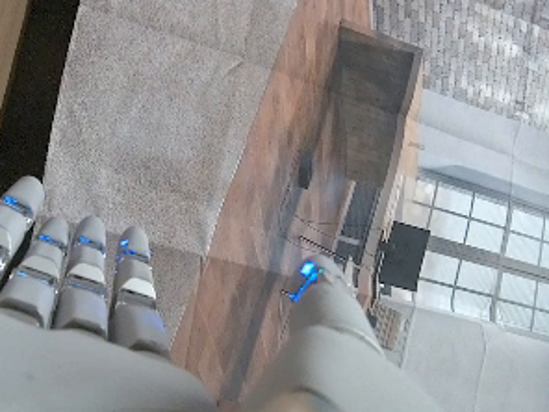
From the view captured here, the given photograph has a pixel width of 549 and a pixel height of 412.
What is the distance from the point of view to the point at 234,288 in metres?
0.483

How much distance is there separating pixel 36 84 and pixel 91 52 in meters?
0.071

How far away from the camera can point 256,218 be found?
0.501 m

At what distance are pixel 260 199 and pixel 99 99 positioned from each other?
0.215 meters

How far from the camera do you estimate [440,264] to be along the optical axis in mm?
611

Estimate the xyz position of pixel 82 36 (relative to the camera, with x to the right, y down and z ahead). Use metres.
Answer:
(-0.209, -0.173, 0.421)

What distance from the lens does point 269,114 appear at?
51.5 cm

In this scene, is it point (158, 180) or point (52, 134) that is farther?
point (158, 180)

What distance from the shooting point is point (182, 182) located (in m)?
0.463

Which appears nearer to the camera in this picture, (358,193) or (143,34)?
(143,34)

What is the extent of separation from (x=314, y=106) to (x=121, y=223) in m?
0.271

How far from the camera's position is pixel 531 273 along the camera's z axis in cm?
67.4

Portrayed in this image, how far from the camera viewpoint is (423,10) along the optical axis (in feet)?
2.026

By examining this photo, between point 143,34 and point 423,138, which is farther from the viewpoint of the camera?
point 423,138

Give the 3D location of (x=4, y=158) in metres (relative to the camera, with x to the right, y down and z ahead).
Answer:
(-0.294, -0.050, 0.396)

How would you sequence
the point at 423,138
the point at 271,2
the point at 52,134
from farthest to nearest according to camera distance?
the point at 423,138 > the point at 271,2 > the point at 52,134

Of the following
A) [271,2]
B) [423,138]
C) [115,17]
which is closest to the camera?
[115,17]

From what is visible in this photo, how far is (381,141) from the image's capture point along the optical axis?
1.903 ft

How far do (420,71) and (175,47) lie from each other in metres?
0.323

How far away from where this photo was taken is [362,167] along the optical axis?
567 mm

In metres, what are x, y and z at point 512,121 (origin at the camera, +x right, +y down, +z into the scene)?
(0.304, -0.102, 0.672)

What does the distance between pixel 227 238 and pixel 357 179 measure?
183mm

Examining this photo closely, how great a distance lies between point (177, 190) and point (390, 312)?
0.310 metres
